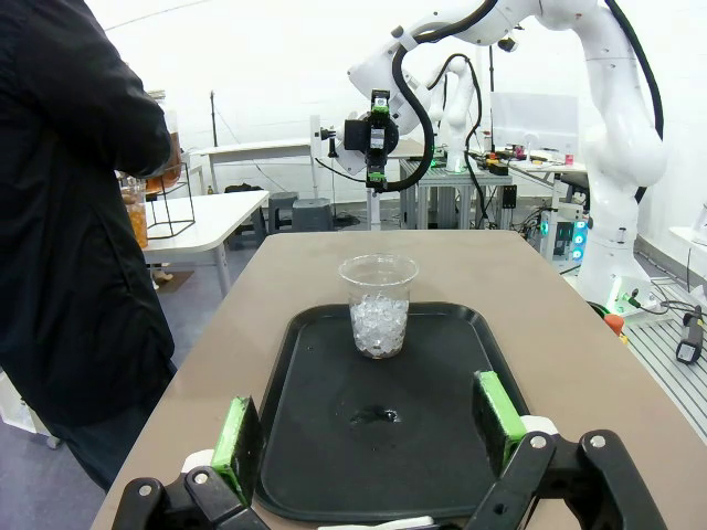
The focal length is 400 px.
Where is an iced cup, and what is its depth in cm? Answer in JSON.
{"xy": [377, 305], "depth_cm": 43.0}
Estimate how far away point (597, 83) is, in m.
0.607
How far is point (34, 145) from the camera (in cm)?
32.7
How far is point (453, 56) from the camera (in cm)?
201.2
